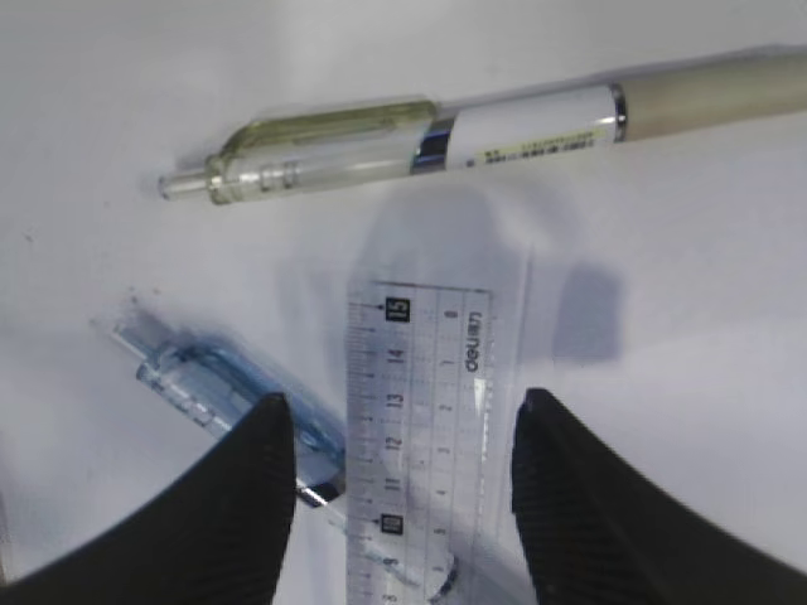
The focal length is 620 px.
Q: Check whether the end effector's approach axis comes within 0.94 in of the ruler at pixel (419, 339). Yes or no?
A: Yes.
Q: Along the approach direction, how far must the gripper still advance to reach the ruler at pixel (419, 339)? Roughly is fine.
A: Estimated 1 cm.
